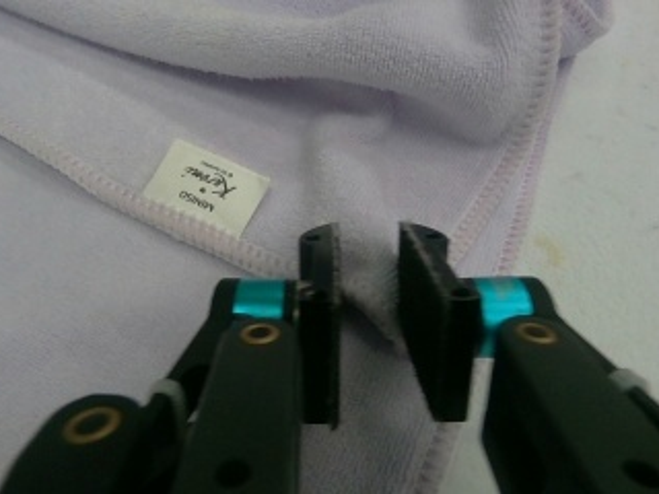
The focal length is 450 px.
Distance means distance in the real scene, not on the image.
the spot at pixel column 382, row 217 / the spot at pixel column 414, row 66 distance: 4 centimetres.
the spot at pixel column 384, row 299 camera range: 9 centimetres.
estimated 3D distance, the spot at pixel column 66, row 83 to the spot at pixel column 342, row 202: 10 centimetres.
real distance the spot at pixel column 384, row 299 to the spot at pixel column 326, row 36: 7 centimetres.
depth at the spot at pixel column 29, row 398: 9 centimetres.
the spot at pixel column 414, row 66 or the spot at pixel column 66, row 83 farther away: The spot at pixel column 66, row 83.
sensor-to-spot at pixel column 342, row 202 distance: 11 centimetres.
